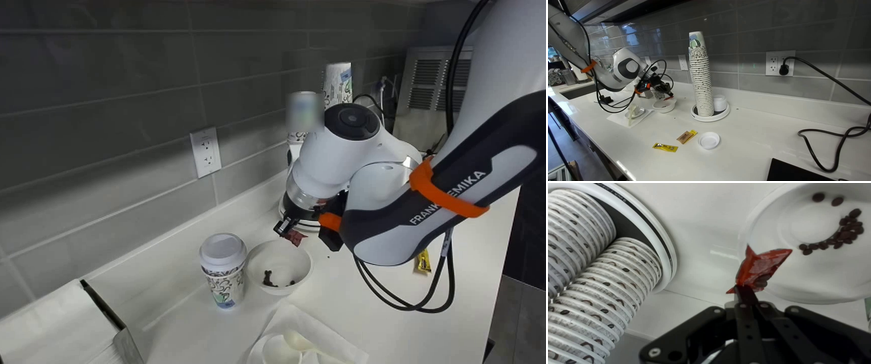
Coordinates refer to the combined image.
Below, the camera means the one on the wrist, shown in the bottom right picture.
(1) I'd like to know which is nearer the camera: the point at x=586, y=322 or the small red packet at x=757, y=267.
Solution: the small red packet at x=757, y=267
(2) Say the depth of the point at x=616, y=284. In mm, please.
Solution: about 230 mm
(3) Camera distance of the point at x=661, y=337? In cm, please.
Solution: about 9.6 cm
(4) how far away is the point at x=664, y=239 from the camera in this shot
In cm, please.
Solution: about 26.8 cm
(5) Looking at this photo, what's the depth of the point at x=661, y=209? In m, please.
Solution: about 0.252 m
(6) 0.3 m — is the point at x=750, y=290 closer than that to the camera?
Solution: yes
